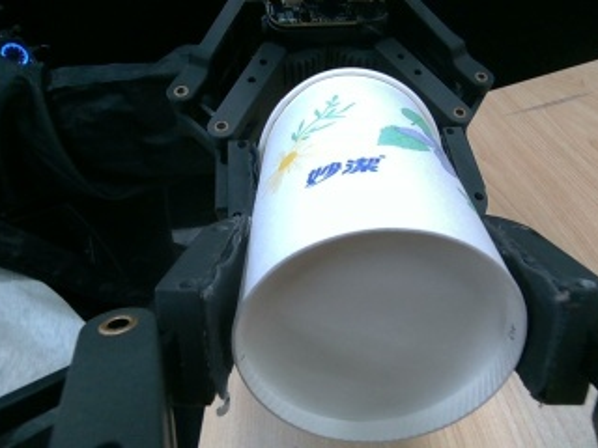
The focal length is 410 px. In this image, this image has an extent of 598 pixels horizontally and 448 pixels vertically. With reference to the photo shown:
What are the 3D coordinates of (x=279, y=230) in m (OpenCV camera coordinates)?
(-0.003, 0.001, 0.072)

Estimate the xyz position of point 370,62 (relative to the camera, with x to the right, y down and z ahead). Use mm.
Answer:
(30, -67, 165)

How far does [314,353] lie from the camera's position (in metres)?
0.07

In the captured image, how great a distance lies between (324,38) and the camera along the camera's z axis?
0.541 feet

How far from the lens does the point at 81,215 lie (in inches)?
16.73

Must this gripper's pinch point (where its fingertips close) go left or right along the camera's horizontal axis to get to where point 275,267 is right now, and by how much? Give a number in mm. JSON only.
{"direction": "left", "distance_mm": 21}

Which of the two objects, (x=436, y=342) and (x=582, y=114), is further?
(x=582, y=114)

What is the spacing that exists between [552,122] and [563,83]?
3.63 inches

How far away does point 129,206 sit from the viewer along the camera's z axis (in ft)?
1.46

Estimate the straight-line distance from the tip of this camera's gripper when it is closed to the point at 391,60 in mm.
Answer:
90

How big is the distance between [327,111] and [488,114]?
41.4cm

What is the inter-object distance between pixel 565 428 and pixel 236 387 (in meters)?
0.19

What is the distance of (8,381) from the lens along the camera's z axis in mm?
257

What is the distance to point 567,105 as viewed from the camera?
0.41m

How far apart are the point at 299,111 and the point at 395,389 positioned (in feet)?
0.23

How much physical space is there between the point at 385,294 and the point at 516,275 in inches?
1.02

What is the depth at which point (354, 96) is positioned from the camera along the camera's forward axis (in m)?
0.10

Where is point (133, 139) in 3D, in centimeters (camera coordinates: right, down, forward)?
(-13.8, -7.1, 35.1)

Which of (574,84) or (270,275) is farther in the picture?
(574,84)

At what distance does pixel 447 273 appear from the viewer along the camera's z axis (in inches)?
2.65

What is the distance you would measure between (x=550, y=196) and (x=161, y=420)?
344 millimetres

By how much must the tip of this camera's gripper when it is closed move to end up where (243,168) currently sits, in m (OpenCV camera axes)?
(-0.035, -0.025, 0.024)

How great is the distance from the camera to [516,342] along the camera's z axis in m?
0.07

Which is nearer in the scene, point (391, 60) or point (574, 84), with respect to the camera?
point (391, 60)

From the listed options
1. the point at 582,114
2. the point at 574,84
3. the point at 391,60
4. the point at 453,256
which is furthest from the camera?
the point at 574,84

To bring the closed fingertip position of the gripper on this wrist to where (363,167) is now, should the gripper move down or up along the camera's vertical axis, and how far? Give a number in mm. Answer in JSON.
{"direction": "up", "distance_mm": 17}

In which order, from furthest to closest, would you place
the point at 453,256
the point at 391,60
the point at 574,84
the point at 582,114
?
1. the point at 574,84
2. the point at 582,114
3. the point at 391,60
4. the point at 453,256
